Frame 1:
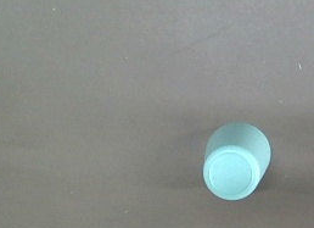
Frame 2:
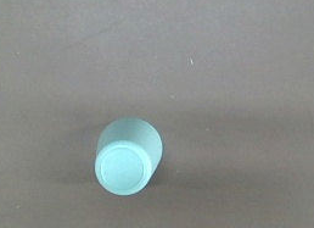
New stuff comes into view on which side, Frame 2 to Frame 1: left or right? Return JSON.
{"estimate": "left"}

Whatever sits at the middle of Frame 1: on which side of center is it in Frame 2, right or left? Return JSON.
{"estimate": "left"}

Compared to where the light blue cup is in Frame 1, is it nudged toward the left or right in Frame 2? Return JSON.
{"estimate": "left"}

